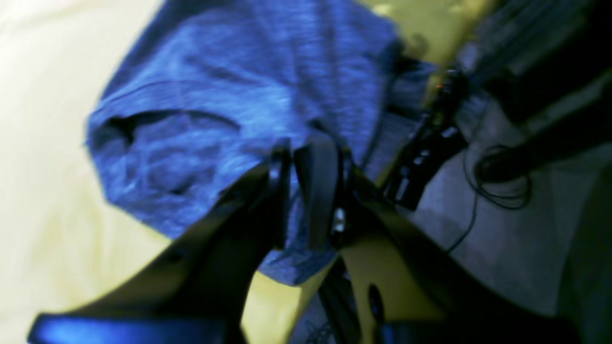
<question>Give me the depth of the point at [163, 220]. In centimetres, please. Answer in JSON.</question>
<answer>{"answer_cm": 16.8}</answer>
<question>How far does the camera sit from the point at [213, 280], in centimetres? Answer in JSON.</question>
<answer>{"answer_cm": 6.4}</answer>
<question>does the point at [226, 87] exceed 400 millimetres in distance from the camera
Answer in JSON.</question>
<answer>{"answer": false}</answer>
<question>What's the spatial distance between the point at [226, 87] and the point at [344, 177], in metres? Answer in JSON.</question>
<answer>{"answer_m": 0.117}</answer>
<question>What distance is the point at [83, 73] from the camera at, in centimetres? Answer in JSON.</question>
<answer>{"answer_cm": 24.5}</answer>
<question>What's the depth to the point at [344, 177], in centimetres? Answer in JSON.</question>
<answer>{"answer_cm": 9.6}</answer>
